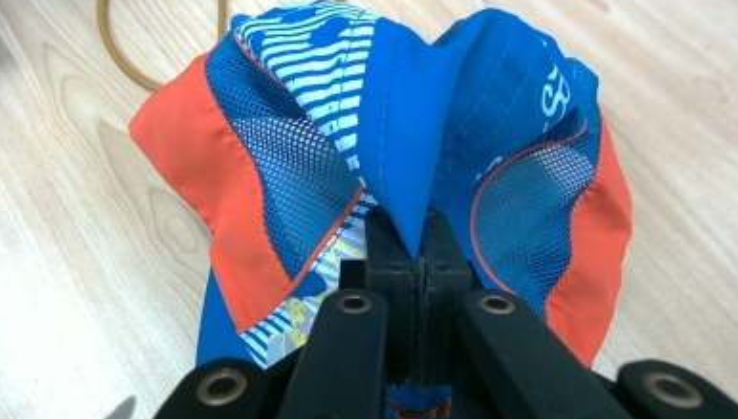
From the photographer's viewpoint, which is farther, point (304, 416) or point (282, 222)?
point (282, 222)

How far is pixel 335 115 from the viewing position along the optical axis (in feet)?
0.313

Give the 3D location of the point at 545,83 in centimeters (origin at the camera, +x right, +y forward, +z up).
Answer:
(5.2, 12.3, 3.7)

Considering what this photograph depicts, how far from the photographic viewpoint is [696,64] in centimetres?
24.0

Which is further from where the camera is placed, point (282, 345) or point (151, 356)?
point (151, 356)

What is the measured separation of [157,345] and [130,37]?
0.189m

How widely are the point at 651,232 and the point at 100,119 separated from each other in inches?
12.28

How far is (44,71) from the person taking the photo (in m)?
0.253

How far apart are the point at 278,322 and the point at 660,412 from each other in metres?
0.102

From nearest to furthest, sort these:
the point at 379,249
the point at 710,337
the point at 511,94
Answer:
the point at 379,249 < the point at 511,94 < the point at 710,337

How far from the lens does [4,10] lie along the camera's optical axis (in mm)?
267

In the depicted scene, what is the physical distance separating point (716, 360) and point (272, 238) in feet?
0.702

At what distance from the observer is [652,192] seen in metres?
0.220

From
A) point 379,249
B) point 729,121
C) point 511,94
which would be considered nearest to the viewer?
point 379,249

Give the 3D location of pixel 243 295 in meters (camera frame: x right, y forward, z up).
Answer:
(-0.043, 0.142, -0.029)

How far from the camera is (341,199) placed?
0.400ft

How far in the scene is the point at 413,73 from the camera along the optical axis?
100mm

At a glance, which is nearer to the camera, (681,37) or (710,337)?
(710,337)

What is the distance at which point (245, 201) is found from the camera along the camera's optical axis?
0.455 feet

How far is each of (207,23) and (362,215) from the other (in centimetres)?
20.8

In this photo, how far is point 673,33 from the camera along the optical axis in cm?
24.7

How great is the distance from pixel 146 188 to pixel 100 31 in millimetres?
113

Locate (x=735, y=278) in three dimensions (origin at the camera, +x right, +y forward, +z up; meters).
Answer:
(0.182, 0.206, -0.034)
